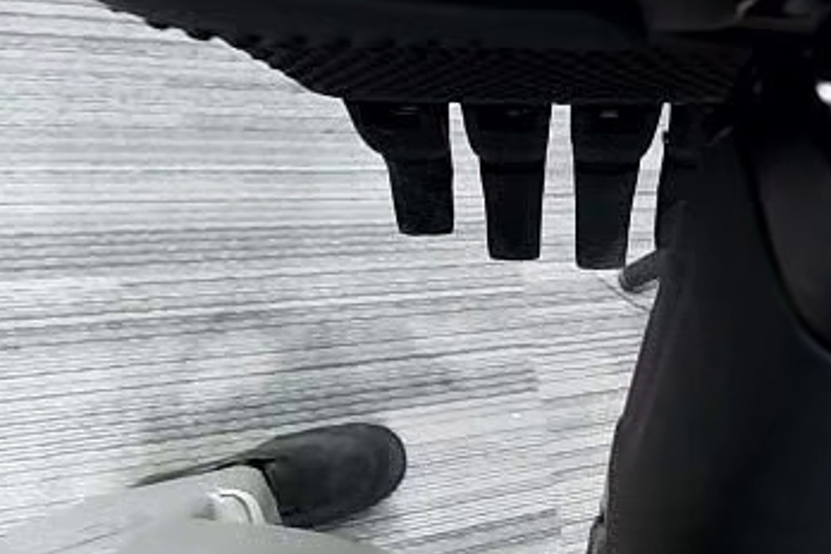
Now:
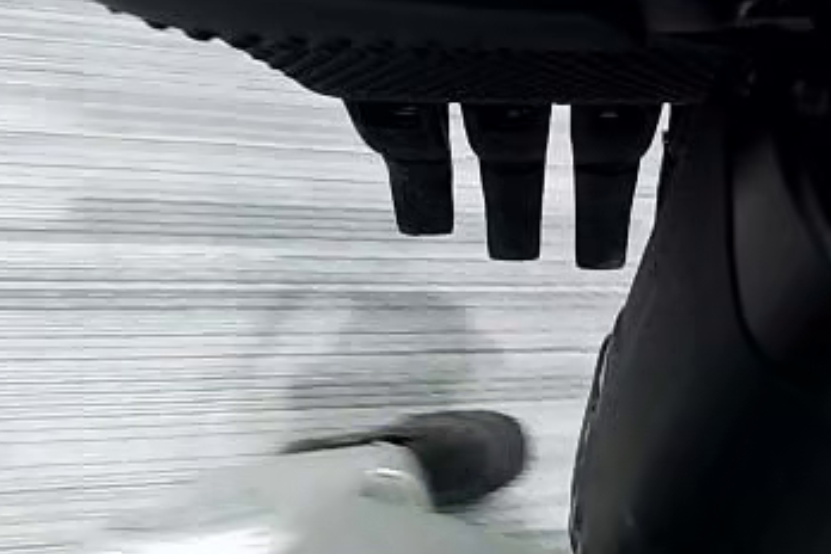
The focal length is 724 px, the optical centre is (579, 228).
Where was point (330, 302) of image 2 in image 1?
[167, 321]
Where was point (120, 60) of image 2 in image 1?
out of view
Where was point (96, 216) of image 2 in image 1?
out of view
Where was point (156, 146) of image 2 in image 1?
out of view
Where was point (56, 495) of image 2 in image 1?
out of view
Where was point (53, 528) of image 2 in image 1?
out of view
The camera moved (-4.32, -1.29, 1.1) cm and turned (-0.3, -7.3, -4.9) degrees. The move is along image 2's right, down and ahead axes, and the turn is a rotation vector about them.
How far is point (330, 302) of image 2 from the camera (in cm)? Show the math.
Match in image 1: (167, 321)
Lens distortion: small
With the camera's turn undone = (167, 321) rotated by (0.3, 7.3, 4.9) degrees = (276, 282)
Shift in x = 276 - 330 = -54 px
Pixels from centre = 276 - 579 = -303 px
Depth = (focal length * move right - pixels from centre * move ahead) / shift = (724 * (-4.32) - (-303) * 1.1) / (-54) = (-3127.68 - (-333.3)) / (-54) = -2794.38 / (-54) = 51.7 cm
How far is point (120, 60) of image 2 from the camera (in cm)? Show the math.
Match in image 1: out of view, so can't triangulate
Estimated depth ≈ 50.2 cm
